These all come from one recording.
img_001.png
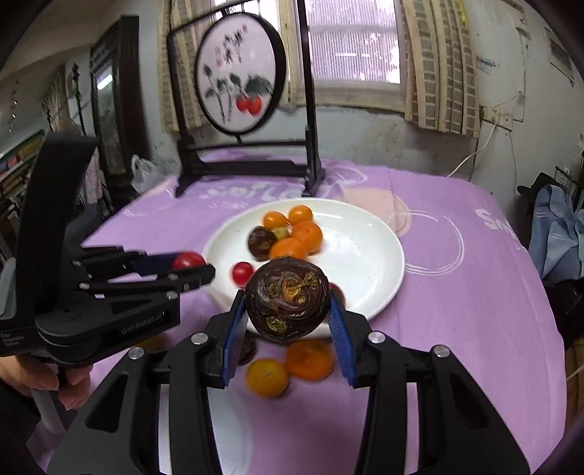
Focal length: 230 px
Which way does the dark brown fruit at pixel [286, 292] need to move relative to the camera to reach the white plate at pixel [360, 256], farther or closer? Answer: Farther
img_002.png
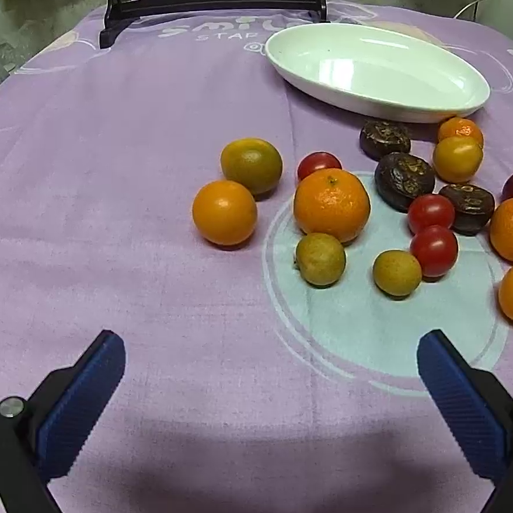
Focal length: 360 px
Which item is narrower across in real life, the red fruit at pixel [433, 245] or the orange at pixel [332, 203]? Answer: The red fruit
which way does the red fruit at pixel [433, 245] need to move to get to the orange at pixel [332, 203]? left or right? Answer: Left
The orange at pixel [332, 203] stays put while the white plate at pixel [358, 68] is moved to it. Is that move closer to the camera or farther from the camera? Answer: Closer
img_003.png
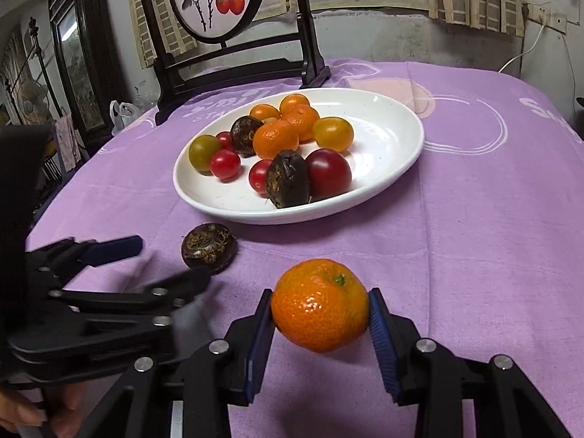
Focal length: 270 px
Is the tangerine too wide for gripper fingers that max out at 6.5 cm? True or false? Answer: False
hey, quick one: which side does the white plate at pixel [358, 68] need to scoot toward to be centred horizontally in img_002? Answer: Left
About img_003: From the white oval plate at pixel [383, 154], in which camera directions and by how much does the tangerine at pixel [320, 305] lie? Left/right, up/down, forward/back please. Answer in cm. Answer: 5.9 cm left, 10.2 cm down, 15.0 cm back
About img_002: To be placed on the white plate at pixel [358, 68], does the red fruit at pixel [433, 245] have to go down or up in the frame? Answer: Up
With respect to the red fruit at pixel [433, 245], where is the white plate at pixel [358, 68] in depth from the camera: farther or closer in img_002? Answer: Farther
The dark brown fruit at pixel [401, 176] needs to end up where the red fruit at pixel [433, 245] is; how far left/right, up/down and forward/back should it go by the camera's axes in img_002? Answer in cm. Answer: 0.4 cm right, 4.5 cm down, 4.1 cm back
